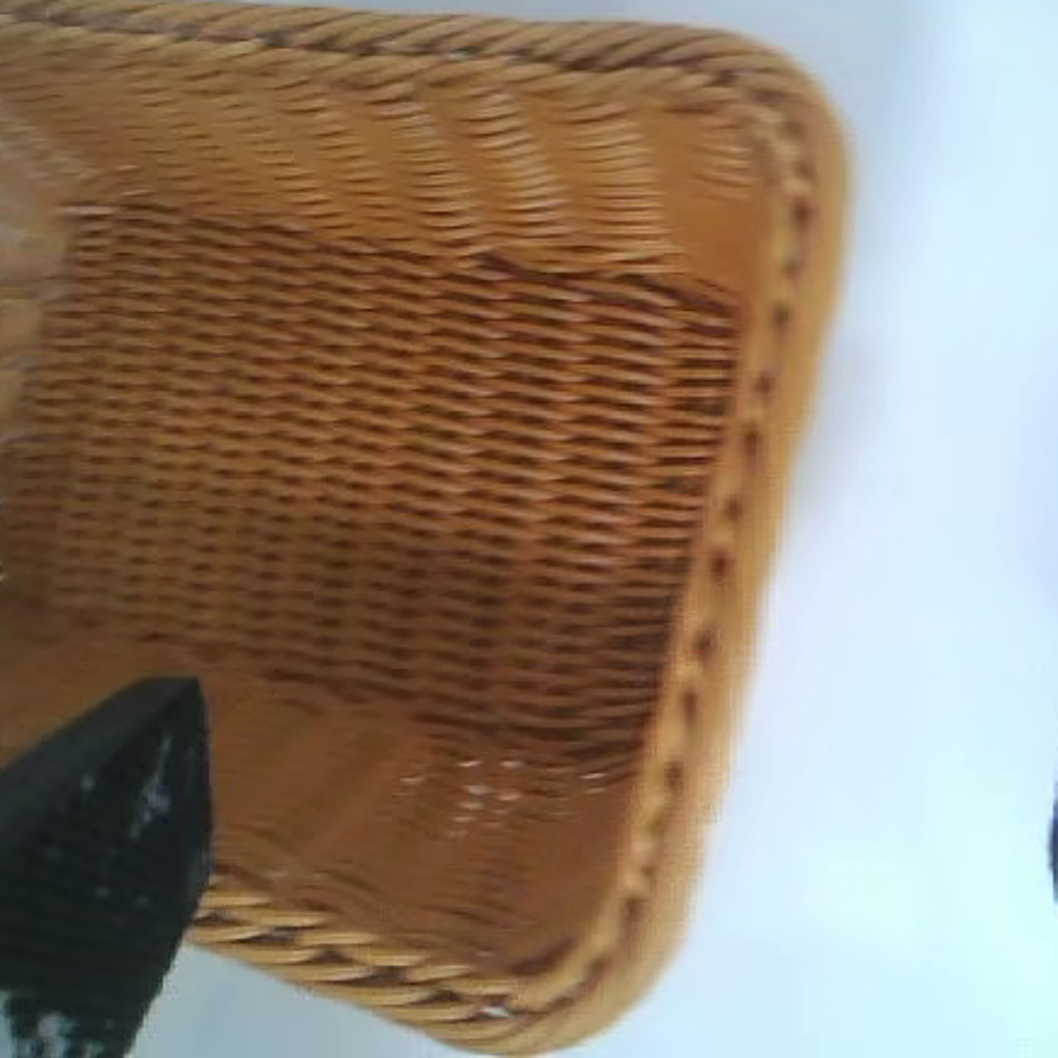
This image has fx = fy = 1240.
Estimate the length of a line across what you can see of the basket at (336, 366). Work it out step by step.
True span ≈ 19.4 cm
Edges: (283, 976), (351, 13)
Span in the image = √((351 − 283)² + (976 − 13)²) = 965 px
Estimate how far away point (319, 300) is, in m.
0.354
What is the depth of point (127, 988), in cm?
10.4
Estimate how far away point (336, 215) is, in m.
0.340
